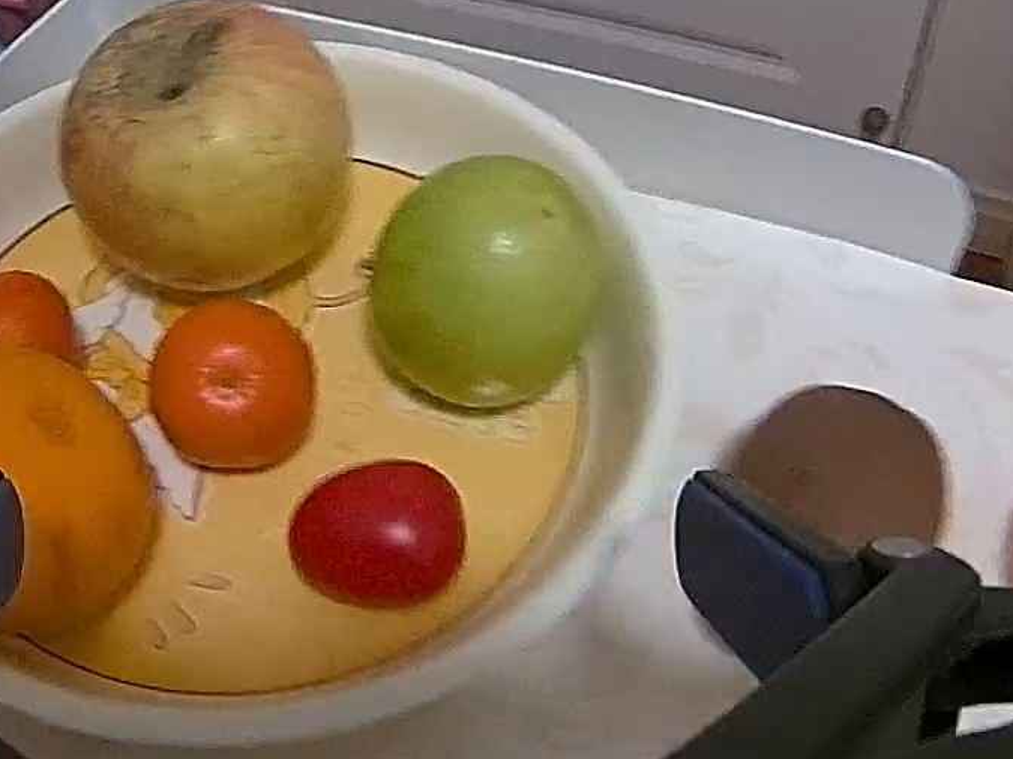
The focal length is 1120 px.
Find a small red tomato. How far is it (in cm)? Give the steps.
Position in the image: (380, 533)
Edges: (288, 533), (464, 533)
Apparent span = 464 - 288 = 176 px
True span ≈ 3.6 cm
Distance from the camera = focal length · true span / apparent span = 1120 · 3.6 / 176 = 22.9 cm
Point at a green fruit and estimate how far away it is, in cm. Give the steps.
Position in the image: (488, 263)
Edges: (445, 401), (526, 161)
Apparent span = √((526 - 445)² + (401 - 161)²) = 253 px
True span ≈ 5.6 cm
Distance from the camera = focal length · true span / apparent span = 1120 · 5.6 / 253 = 24.8 cm
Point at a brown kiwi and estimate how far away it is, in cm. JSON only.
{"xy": [847, 465], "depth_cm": 21.0}
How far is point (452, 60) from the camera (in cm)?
31.0
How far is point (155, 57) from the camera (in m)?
0.268
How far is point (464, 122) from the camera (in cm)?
30.3
